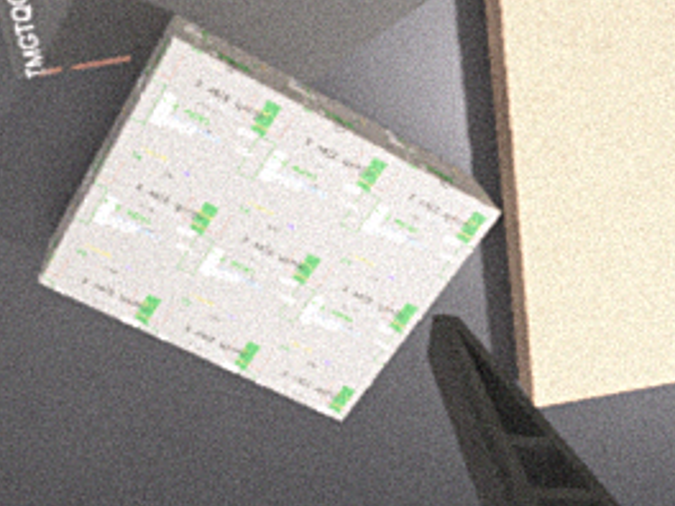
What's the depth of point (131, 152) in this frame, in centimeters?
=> 33.8 centimeters
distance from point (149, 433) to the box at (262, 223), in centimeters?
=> 16.2 centimeters
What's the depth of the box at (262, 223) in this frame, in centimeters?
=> 36.3 centimeters
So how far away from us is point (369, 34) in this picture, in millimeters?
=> 374 millimeters
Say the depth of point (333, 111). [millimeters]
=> 366 millimeters
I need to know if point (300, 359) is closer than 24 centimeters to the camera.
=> no
